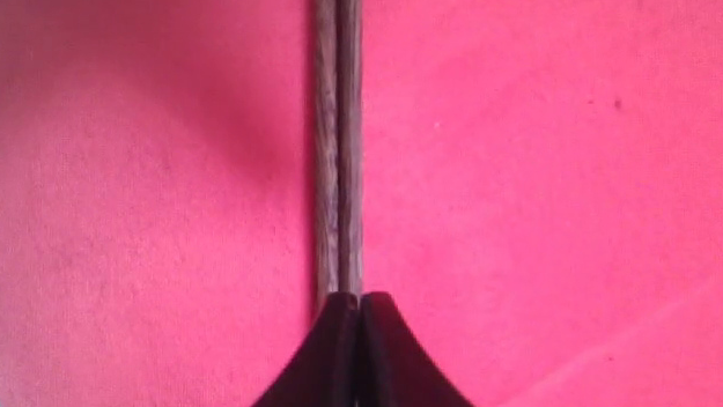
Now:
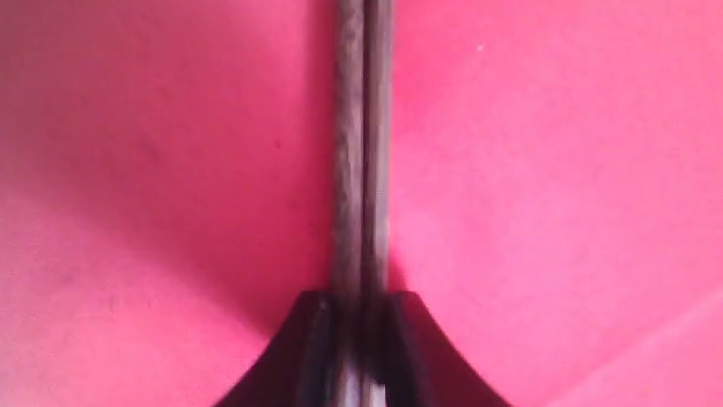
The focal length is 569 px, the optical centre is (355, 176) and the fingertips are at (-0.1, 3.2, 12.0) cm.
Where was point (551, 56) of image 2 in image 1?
[485, 140]
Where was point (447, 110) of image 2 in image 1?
[401, 168]
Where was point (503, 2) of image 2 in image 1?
[455, 95]
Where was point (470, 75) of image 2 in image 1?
[425, 145]
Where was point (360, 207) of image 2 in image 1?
[336, 232]
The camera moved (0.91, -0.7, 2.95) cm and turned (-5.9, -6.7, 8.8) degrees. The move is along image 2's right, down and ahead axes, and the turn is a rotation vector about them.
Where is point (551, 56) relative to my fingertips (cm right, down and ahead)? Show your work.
In image 1: (485, 140)
Lens distortion: small
With the camera's turn undone = (485, 140) rotated by (5.9, 6.7, -8.8) degrees = (547, 53)
Shift in x = 547 − 551 = -4 px, too small to triangulate
Estimated depth ≈ 12.1 cm
Right of the camera = (x − centre x) × depth / focal length = (551 − 355) × 12.1 / 569 = 4.2 cm
Down from the camera = (y − centre y) × depth / focal length = (56 − 176) × 12.1 / 569 = -2.6 cm
Offset = (right, down, depth) − fingertips = (4.2, -2.6, 12.1) − (-0.1, 3.2, 12.0) = (4.3, -5.8, 0.1) cm
Would the fingertips close on that exact spot? no
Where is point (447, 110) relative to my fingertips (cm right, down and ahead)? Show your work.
In image 1: (401, 168)
Lens distortion: small
With the camera's turn undone = (401, 168) rotated by (5.9, 6.7, -8.8) degrees = (463, 96)
Shift in x = 463 − 447 = 16 px
Pixels from centre = 463 − 355 = 108 px
Depth = (focal length × move right − pixels from centre × move ahead) / shift = (569 × 0.91 − 108 × 2.95) / 16 = (517.79 − 318.6) / 16 = 199.19 / 16 = 12.4 cm
Right of the camera = (x − centre x) × depth / focal length = (447 − 355) × 12.4 / 569 = 2.0 cm
Down from the camera = (y − centre y) × depth / focal length = (110 − 176) × 12.4 / 569 = -1.4 cm
Offset = (right, down, depth) − fingertips = (2.0, -1.4, 12.4) − (-0.1, 3.2, 12.0) = (2.1, -4.6, 0.4) cm
Would the fingertips close on that exact spot? no
